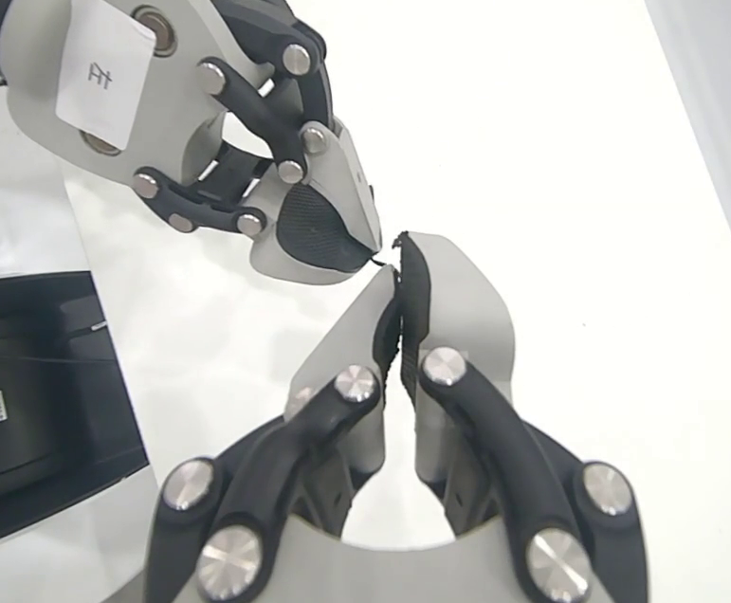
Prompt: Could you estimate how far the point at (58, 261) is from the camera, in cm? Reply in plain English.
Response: The point at (58, 261) has a depth from the camera of 56.8 cm.

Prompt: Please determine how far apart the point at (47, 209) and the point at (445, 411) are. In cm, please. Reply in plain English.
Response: Measured point to point, the point at (47, 209) and the point at (445, 411) are 64.5 cm apart.

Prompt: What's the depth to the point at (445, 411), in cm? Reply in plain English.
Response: Measured from the camera, the point at (445, 411) is 8.4 cm away.

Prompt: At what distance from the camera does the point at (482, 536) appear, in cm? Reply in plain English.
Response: The distance between the lens and the point at (482, 536) is 6.3 cm.

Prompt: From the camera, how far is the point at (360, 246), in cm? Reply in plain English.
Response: The point at (360, 246) appears at a camera distance of 16.8 cm.

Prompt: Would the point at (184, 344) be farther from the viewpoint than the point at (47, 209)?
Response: no

